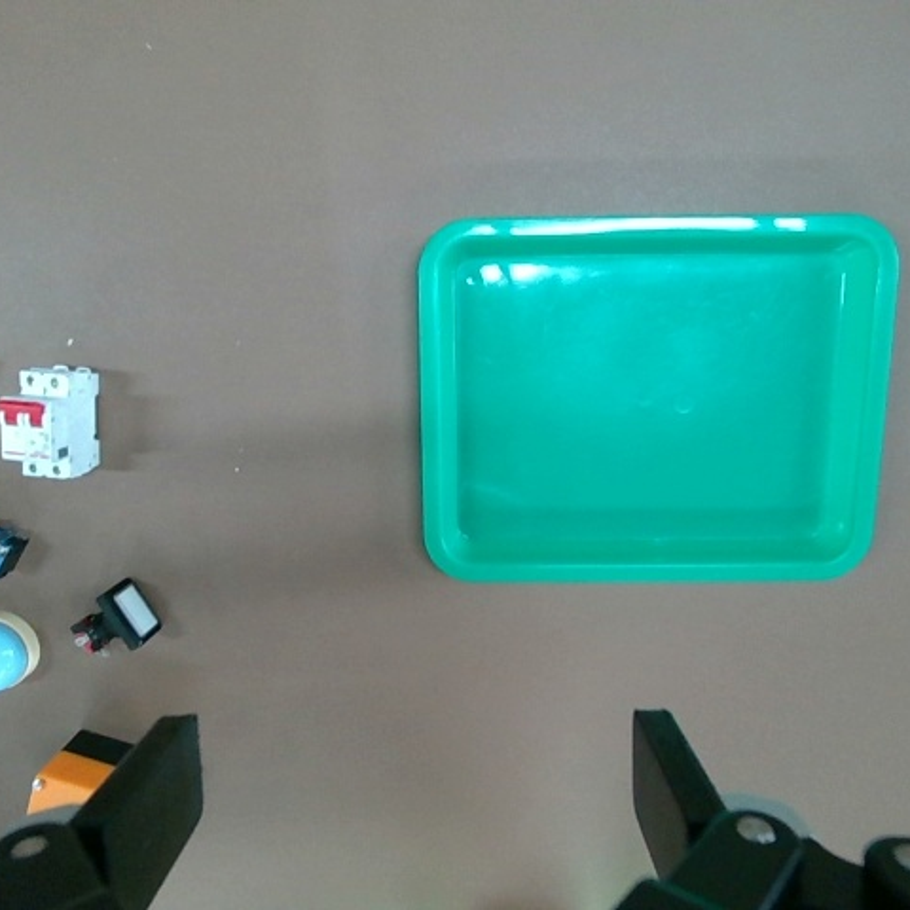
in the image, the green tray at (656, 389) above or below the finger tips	Above
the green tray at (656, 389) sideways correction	Right 0.16 m
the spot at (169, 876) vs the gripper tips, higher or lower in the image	Lower
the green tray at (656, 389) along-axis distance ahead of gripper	0.39 m
